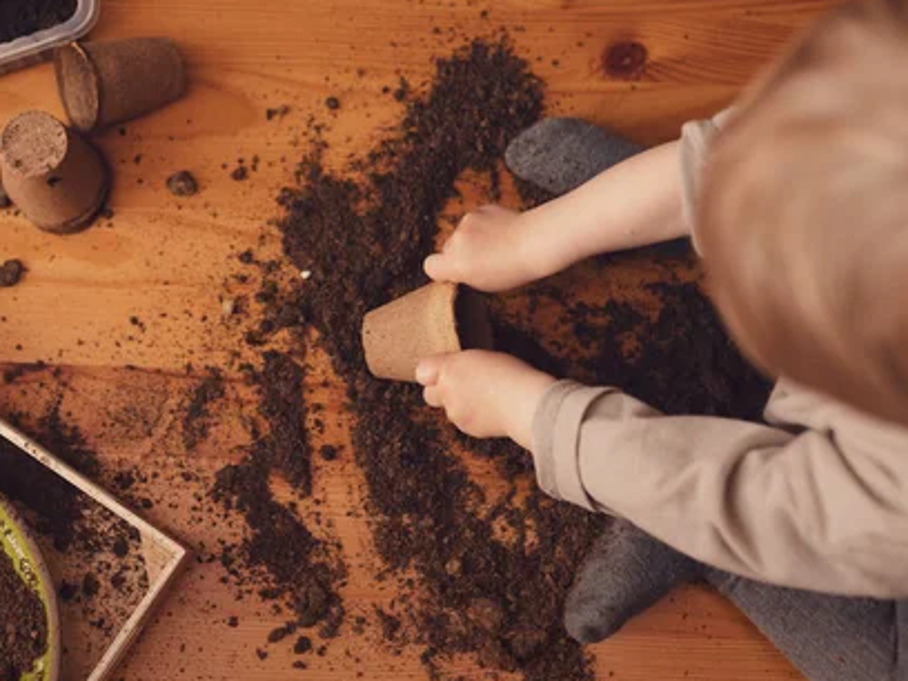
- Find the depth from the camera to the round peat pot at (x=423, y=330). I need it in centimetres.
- 83.3 centimetres
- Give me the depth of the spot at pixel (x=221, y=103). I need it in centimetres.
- 94.6 centimetres
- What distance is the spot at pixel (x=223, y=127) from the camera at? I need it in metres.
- 0.943 metres
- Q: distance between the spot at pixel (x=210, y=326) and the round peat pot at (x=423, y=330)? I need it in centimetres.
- 14.3 centimetres
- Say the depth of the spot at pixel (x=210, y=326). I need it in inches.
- 36.0 inches
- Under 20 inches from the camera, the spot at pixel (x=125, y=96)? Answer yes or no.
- No
